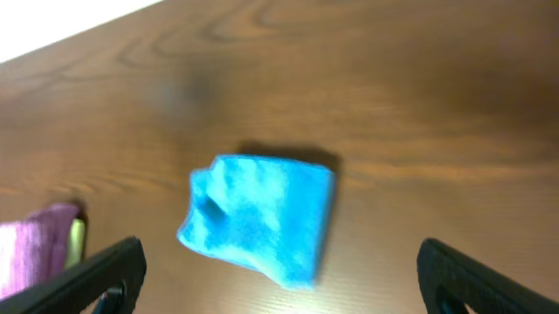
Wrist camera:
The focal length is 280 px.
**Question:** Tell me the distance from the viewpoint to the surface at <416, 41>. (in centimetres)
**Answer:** Around 30.4 cm

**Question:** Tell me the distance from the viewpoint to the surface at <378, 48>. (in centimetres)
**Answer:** Around 32.0 cm

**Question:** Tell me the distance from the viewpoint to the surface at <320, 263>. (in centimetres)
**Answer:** Around 29.3 cm

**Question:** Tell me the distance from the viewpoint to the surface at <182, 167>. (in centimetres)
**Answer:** Around 40.2 cm

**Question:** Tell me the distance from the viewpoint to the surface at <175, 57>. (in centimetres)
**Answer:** Around 46.3 cm

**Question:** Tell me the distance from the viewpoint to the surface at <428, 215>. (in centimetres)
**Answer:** Around 26.2 cm

